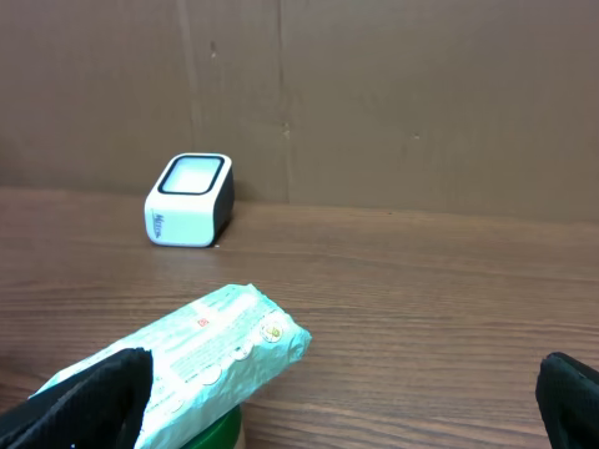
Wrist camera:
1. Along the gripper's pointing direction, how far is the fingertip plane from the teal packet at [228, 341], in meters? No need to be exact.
Roughly 0.09 meters.
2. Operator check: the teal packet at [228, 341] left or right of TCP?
My answer: left.
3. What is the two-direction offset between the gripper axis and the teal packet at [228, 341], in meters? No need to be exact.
The gripper should go 0.06 meters to the left and 0.07 meters down.
